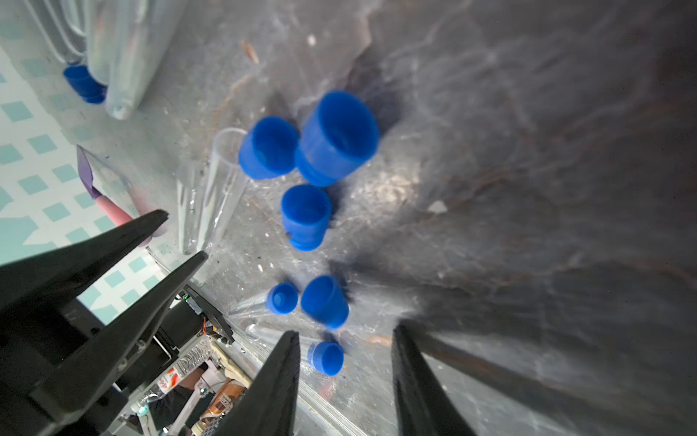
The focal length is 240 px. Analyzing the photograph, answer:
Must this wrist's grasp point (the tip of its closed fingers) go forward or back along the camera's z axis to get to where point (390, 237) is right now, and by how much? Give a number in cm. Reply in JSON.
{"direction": "back", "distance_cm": 2.1}

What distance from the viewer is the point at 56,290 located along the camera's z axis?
141 mm

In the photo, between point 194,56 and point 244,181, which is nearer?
point 194,56

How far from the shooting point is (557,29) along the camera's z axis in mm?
34

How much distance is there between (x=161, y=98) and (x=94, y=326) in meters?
0.132

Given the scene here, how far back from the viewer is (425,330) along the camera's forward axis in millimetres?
87

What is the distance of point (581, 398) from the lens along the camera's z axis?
62mm

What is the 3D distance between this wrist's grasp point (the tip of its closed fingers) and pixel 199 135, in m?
0.112

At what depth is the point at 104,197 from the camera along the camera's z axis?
1.369 feet

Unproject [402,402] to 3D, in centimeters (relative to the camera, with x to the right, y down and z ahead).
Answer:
(1.8, 5.2, 7.2)

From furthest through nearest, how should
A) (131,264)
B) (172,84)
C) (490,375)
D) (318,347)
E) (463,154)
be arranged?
(131,264), (318,347), (172,84), (490,375), (463,154)

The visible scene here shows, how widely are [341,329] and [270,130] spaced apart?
10.4 cm

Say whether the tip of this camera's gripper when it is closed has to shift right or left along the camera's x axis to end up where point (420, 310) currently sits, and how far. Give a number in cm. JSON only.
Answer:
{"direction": "right", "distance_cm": 2.6}

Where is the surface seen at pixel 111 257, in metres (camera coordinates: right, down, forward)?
(-0.158, 0.030, 0.166)

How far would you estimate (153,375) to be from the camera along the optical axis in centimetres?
37.9

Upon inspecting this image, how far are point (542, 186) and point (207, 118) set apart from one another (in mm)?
116

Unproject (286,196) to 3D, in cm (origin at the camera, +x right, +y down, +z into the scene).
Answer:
(-1.8, -0.4, 7.7)

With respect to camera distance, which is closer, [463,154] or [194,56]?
[463,154]

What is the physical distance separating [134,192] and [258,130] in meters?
0.350

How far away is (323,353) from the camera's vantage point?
0.138 m

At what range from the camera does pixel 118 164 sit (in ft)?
0.932

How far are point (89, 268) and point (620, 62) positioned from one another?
0.242 metres

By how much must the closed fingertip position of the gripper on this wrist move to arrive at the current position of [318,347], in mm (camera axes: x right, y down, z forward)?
(-15, 24, 49)

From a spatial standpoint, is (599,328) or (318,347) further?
(318,347)

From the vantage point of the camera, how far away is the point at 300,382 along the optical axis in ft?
0.904

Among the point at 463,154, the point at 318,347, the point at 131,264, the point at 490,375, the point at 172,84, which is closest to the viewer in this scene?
the point at 463,154

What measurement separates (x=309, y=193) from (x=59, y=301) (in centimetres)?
17.6
